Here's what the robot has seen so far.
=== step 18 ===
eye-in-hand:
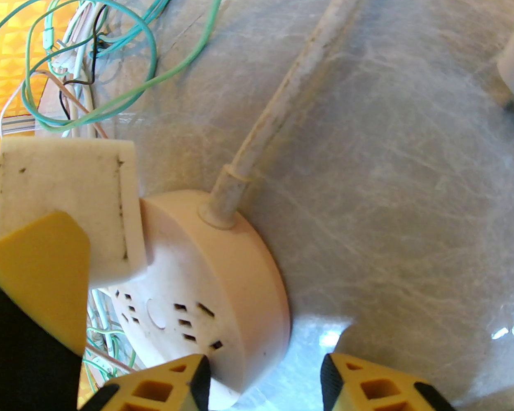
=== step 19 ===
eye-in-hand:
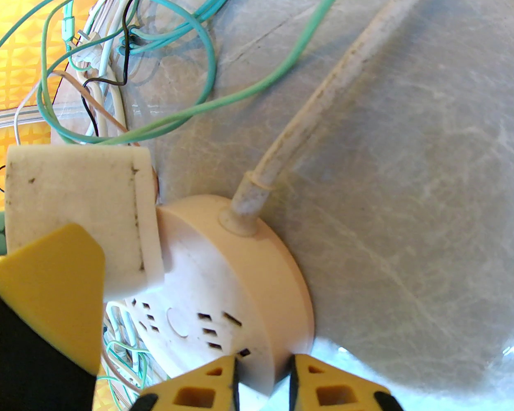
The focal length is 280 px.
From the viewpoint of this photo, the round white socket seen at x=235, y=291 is 8.0 centimeters away.
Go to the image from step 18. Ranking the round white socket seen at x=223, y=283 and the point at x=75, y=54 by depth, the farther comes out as the point at x=75, y=54.
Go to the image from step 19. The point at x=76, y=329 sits 4.8 centimeters from the camera.
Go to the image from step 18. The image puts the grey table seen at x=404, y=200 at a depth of 7.0 centimeters.
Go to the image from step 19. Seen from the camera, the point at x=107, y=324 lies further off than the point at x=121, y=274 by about 21.5 centimeters.
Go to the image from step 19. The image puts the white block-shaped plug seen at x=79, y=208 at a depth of 7.0 centimeters.
